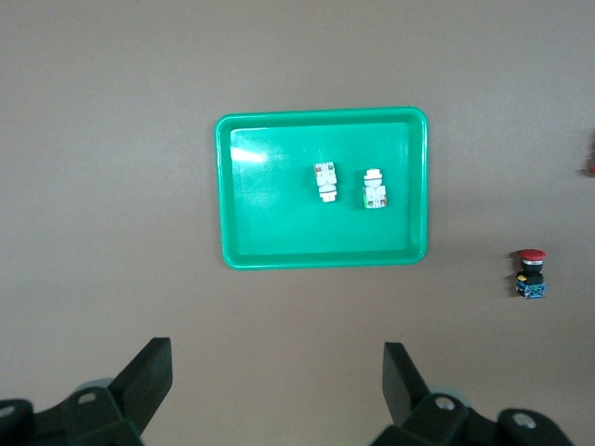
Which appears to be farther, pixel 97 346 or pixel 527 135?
pixel 97 346

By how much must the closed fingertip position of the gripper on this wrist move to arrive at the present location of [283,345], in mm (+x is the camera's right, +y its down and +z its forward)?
(-21, 151, 483)

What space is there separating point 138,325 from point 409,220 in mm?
514

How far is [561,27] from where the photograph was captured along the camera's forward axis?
563 mm

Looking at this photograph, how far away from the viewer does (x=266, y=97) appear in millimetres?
584

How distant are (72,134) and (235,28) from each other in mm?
321

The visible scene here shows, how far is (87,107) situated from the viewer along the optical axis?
1.931ft

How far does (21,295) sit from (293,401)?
52.5 centimetres

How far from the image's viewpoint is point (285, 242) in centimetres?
61.9

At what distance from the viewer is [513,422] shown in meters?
0.10

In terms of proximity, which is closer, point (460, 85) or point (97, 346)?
point (460, 85)

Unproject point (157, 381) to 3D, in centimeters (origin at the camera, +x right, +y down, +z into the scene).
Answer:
(-5.5, 5.9, 13.6)

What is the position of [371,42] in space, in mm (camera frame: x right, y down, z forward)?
(113, -294, 570)

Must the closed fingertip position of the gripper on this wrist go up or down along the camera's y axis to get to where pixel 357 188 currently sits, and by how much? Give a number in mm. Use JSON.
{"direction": "up", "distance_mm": 127}

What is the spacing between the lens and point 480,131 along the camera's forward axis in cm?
58.8

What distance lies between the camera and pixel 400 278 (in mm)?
627

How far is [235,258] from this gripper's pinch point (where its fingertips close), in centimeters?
45.7

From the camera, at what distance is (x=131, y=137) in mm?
595

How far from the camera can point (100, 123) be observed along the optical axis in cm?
59.2

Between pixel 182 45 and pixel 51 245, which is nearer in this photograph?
pixel 182 45

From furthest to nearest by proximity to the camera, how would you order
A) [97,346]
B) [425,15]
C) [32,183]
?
[97,346], [32,183], [425,15]

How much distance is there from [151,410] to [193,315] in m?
0.53

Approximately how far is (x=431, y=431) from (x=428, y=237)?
21.99 inches

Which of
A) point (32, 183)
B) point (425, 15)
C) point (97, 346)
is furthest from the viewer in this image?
point (97, 346)

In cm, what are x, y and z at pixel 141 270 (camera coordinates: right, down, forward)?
(-27.8, 7.7, 62.9)

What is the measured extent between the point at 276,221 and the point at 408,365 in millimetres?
495

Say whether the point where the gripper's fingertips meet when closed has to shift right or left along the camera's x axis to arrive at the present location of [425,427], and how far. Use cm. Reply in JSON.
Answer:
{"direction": "right", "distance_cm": 4.3}
